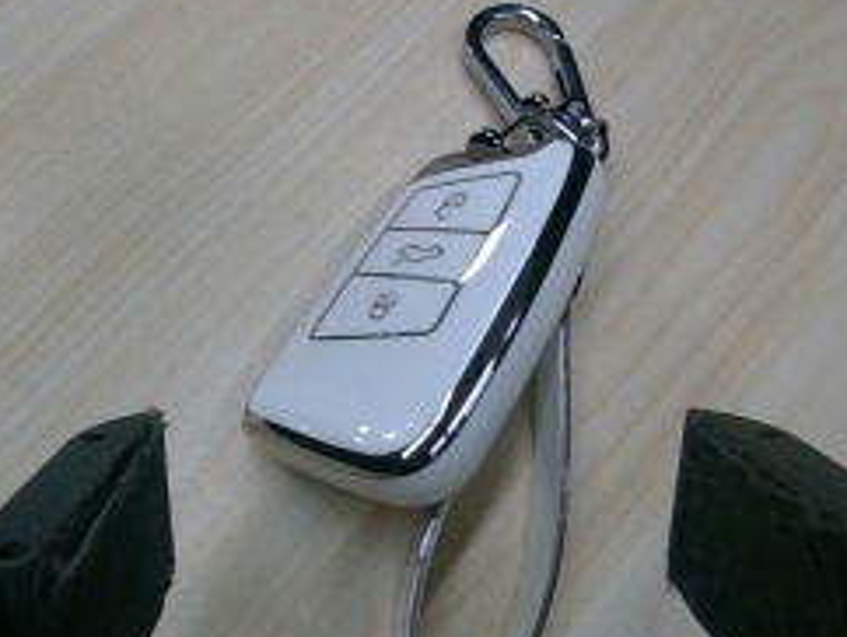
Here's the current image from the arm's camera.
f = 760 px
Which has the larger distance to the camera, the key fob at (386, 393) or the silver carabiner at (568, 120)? The silver carabiner.
